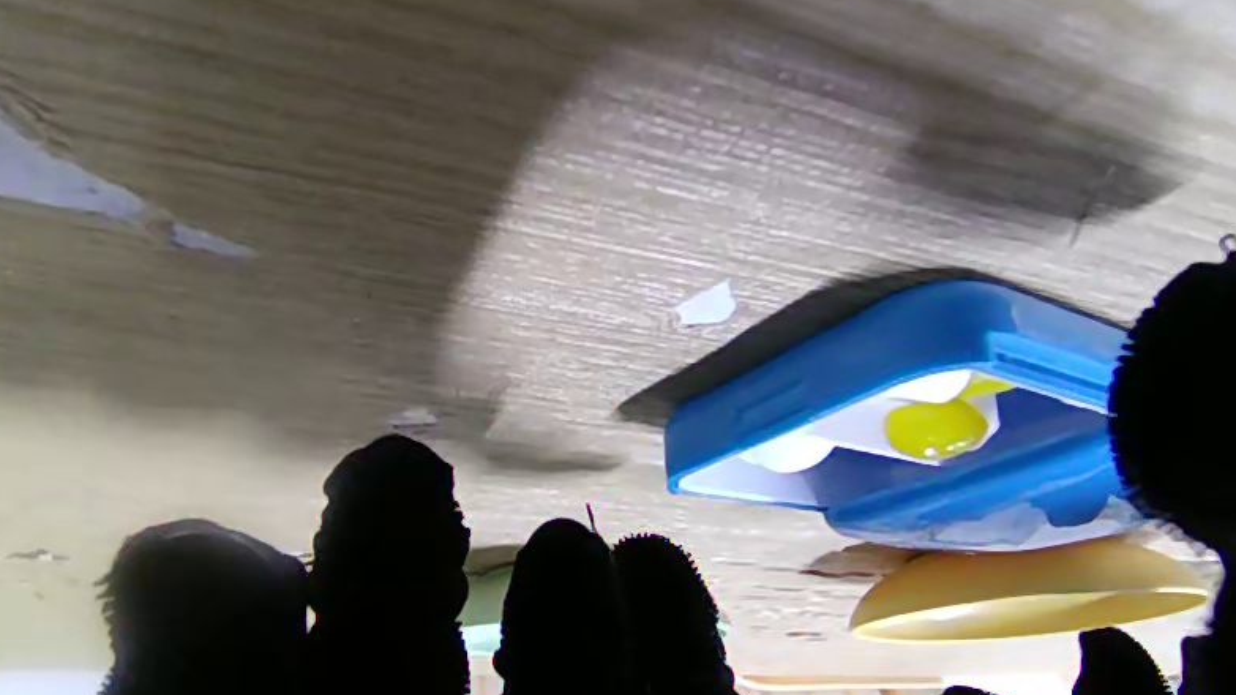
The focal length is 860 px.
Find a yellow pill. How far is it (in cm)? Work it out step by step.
Position in the image: (935, 428)
Edges: (888, 434), (987, 426)
Size in pixels = sqrt((987 - 888)^2 + (434 - 426)^2) = 99 px
Real size: about 1.4 cm
Depth = focal length * real size / size in pixels = 860 * 1.4 / 99 = 12.2 cm
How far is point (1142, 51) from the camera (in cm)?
7.5
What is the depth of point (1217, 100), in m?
0.081
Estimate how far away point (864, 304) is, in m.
0.116
